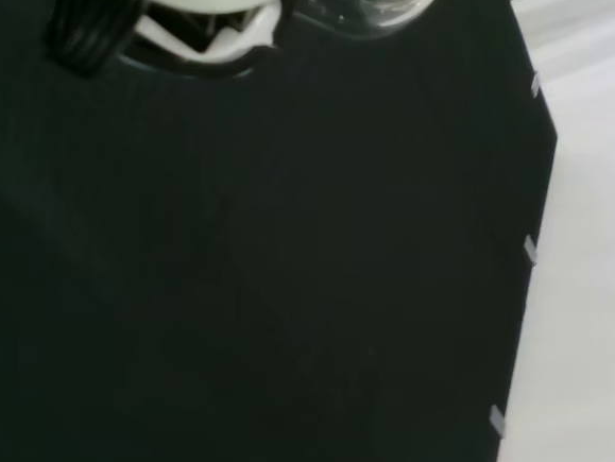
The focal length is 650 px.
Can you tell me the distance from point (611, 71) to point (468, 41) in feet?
1.413

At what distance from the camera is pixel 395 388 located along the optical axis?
586 millimetres

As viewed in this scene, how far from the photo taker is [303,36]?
0.518 m

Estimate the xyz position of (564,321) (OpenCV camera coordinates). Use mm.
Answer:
(331, 117, 835)

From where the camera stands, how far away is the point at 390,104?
2.050 feet

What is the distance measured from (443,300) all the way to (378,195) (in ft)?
0.518

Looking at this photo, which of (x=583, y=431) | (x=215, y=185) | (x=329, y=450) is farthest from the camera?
(x=583, y=431)

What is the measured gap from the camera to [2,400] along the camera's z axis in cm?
30.3

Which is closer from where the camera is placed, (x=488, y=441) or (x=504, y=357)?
(x=488, y=441)

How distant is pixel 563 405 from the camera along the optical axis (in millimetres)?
767

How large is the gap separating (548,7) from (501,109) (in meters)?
0.528

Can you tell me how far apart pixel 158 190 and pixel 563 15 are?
1.099 metres

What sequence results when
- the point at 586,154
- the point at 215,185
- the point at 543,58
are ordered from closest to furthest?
the point at 215,185
the point at 586,154
the point at 543,58

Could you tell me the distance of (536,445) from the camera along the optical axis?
75.0 centimetres

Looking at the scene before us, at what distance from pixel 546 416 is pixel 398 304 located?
29.7cm

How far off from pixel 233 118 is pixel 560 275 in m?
0.606

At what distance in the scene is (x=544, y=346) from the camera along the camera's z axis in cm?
82.4

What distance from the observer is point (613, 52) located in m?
1.120

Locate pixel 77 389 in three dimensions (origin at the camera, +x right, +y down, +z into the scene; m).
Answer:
(-0.117, 0.080, 0.333)

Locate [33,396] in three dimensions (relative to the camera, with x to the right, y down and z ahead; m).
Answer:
(-0.131, 0.079, 0.315)

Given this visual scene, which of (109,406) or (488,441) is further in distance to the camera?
(488,441)

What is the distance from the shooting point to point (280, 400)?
45.9 centimetres

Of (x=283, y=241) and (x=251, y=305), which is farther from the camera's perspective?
(x=283, y=241)
